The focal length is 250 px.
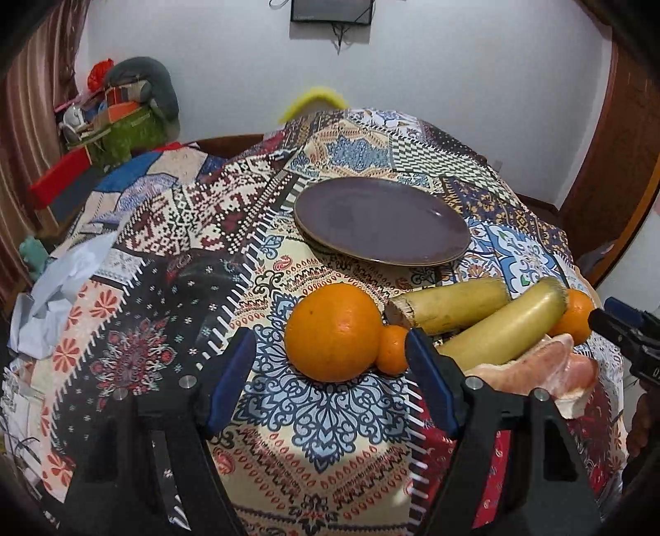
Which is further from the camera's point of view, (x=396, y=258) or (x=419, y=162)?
(x=419, y=162)

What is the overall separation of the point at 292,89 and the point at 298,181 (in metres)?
1.18

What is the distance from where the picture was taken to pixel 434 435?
123 mm

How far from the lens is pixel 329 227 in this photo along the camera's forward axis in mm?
249

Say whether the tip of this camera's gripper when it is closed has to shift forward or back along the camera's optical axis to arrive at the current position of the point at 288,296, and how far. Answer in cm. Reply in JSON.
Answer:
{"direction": "forward", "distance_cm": 6.3}

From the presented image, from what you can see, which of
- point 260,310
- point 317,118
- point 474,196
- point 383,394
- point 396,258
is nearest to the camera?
point 383,394

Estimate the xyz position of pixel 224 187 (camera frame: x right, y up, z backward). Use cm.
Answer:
(-13.0, 9.6, -28.1)

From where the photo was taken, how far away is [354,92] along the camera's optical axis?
1.16 meters

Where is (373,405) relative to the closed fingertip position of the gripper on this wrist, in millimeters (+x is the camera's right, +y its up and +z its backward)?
(27, -53, -10)

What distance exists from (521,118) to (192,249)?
1937 mm

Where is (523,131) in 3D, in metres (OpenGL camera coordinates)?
(1.329, 0.930, -1.186)

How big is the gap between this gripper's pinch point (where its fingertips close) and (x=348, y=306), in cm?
1.9

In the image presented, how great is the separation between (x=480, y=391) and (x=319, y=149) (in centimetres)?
42.5

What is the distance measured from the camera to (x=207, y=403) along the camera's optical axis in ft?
0.20

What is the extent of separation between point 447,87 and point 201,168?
53.34 inches

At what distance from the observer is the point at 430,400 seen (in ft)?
0.24

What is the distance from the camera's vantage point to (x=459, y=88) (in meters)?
1.07

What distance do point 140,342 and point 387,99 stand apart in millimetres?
1506

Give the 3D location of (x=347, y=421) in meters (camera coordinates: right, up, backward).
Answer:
(0.010, -0.093, -0.130)

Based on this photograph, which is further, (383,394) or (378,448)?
(383,394)

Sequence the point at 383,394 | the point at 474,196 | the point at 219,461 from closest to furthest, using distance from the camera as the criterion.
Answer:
the point at 219,461
the point at 383,394
the point at 474,196

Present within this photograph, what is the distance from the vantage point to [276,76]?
107.3 centimetres

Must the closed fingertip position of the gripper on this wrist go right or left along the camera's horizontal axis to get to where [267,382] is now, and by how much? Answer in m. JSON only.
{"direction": "left", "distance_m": 0.039}

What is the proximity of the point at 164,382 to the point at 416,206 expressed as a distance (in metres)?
0.32

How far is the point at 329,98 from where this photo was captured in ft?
3.85

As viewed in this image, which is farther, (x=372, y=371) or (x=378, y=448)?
(x=372, y=371)

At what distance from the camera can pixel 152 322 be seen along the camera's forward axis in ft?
0.58
